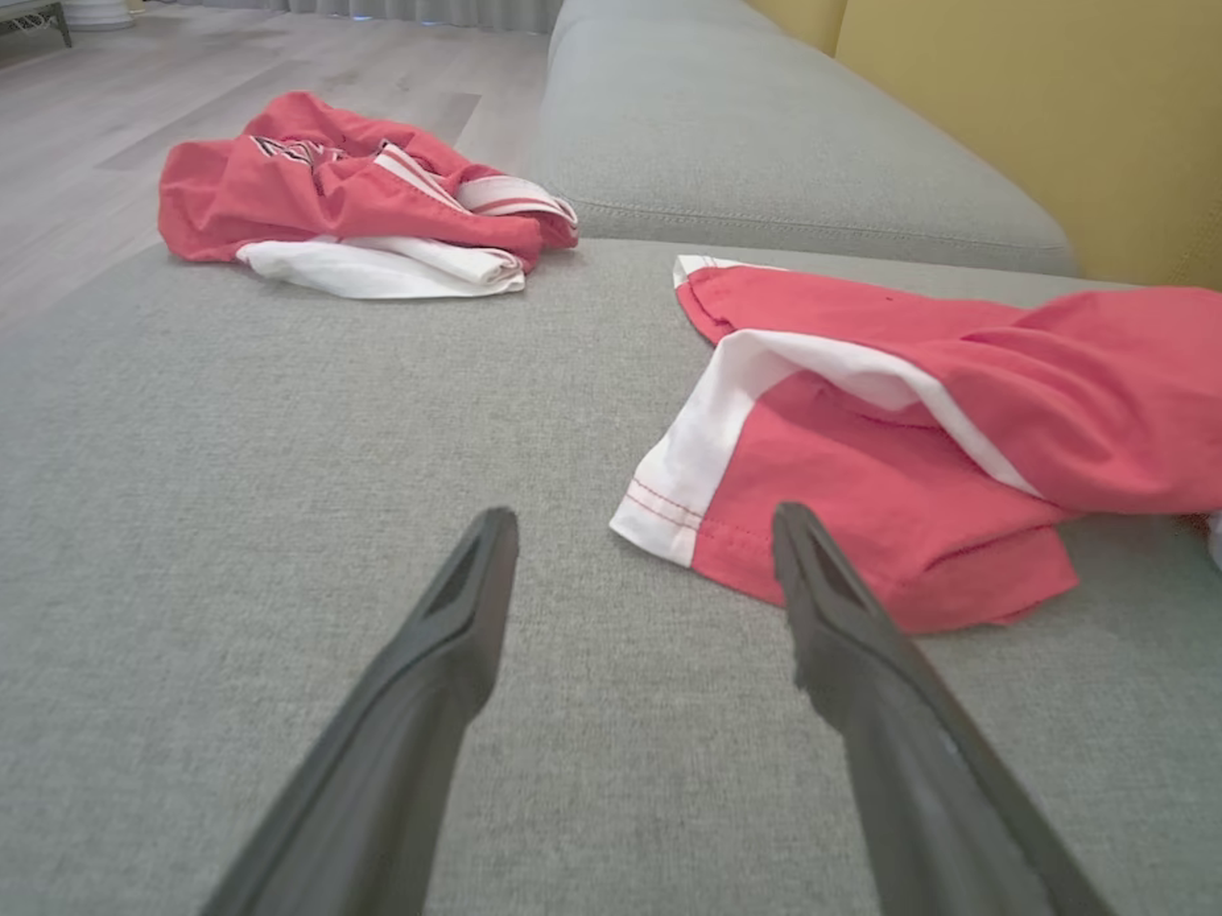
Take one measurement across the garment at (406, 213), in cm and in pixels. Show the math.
True size ≈ 21.5 cm
Endpoints: (168, 157), (550, 248)
Size in pixels = √((550 - 168)² + (248 - 157)²) = 393 px
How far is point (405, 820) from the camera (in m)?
0.063
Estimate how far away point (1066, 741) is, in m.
0.176
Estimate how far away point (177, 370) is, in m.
0.264
